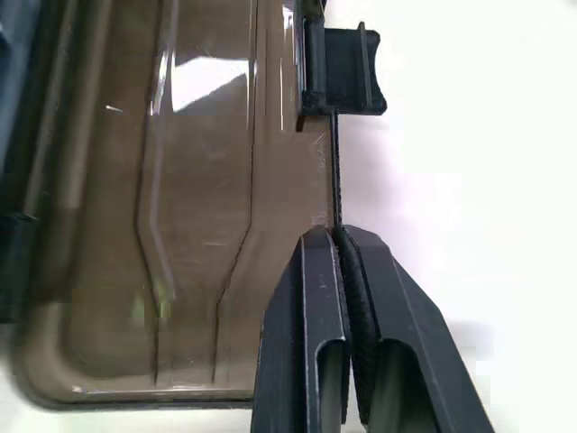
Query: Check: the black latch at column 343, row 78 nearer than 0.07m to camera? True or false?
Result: False
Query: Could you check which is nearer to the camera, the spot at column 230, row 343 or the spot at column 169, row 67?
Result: spot at column 230, row 343
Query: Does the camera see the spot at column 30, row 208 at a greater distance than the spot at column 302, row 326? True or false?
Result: True
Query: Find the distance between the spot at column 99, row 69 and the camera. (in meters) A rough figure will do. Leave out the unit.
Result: 0.13
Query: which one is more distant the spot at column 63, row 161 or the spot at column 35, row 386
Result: spot at column 63, row 161
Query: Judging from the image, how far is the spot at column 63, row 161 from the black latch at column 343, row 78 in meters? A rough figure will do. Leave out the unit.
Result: 0.09
